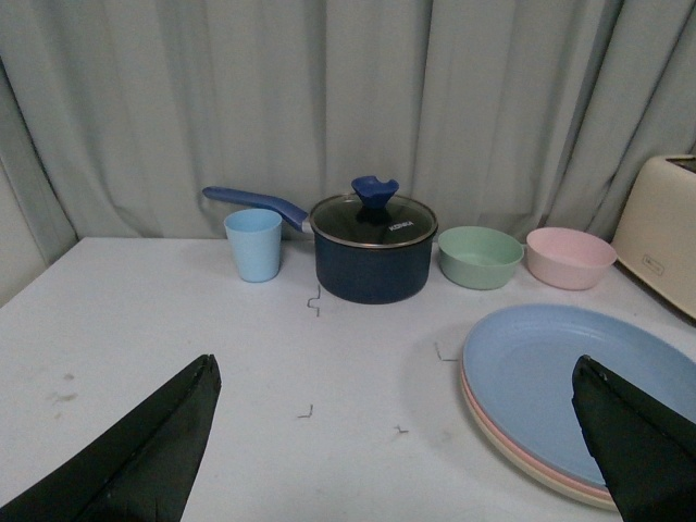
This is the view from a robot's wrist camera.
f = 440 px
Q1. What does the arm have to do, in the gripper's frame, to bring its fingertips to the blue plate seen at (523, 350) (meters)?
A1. right: 0.185 metres; down: 0.247 metres; forward: 0.288 metres

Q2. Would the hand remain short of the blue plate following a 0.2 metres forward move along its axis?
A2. yes

